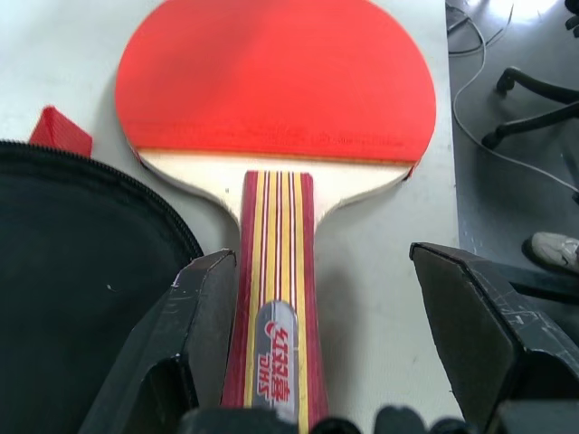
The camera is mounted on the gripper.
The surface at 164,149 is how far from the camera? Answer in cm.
about 14.8 cm
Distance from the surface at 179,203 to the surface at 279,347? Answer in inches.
about 3.2 in
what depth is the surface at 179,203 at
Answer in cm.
about 15.1 cm
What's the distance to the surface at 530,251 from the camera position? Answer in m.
about 0.935 m
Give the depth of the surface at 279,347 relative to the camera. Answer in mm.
about 95 mm
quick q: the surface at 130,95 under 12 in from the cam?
yep
